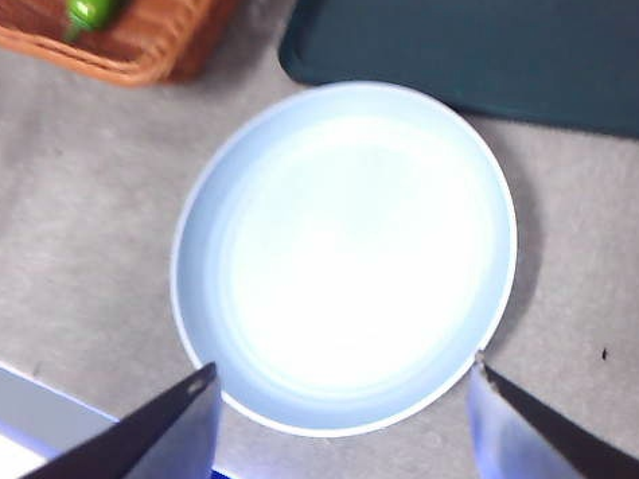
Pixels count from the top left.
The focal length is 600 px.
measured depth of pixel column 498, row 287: 30.8 cm.
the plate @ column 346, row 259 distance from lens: 35.4 cm.
